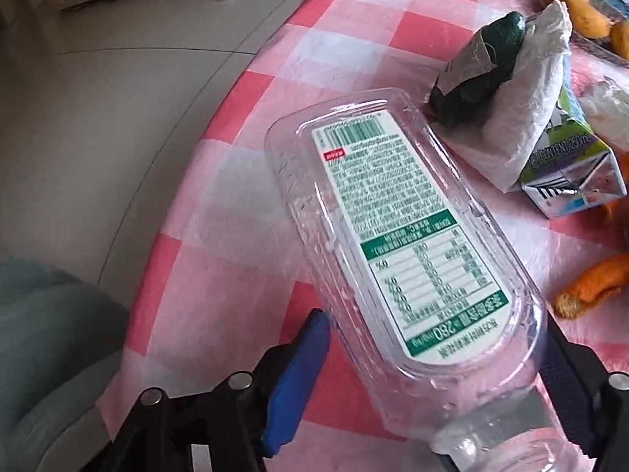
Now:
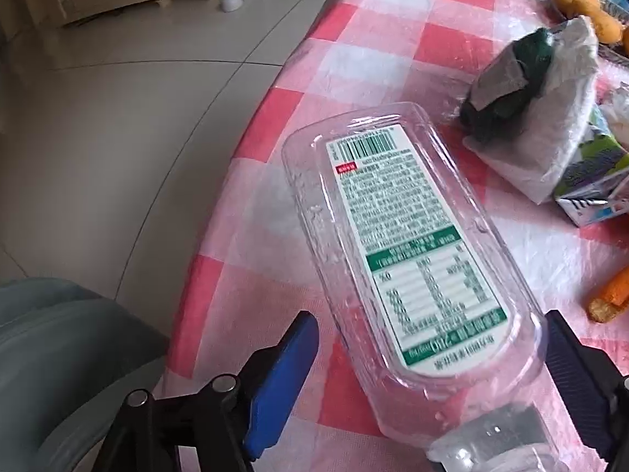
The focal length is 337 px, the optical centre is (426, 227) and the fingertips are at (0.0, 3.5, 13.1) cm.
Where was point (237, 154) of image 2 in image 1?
[204, 136]
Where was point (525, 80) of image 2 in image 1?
[492, 63]
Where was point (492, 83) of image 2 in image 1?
[459, 67]
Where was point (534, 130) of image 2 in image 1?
[500, 114]
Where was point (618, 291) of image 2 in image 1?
[588, 287]
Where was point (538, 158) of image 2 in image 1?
[502, 143]
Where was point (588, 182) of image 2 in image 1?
[555, 169]
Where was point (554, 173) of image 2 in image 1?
[519, 159]
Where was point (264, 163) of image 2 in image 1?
[230, 145]
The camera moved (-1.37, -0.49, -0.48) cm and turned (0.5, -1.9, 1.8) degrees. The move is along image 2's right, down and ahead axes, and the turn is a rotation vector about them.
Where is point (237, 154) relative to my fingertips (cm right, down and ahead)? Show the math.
In image 1: (204, 136)
Lens distortion: too large to triangulate
Estimated depth ≈ 15.2 cm
Right of the camera ≈ -9.8 cm
Down from the camera ≈ -3.7 cm
Offset = (right, down, depth) - fingertips = (-9.8, -3.7, 15.2) - (0.0, 3.5, 13.1) = (-9.8, -7.2, 2.1) cm
Would the fingertips close on that exact spot? no
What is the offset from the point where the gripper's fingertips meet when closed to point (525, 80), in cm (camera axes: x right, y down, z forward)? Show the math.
In image 1: (492, 63)
Lens distortion: too large to triangulate
Estimated depth ≈ 14.1 cm
Right of the camera ≈ 4.6 cm
Down from the camera ≈ -6.8 cm
Offset = (right, down, depth) - fingertips = (4.6, -6.8, 14.1) - (0.0, 3.5, 13.1) = (4.6, -10.3, 1.0) cm
Would the fingertips close on that exact spot? no
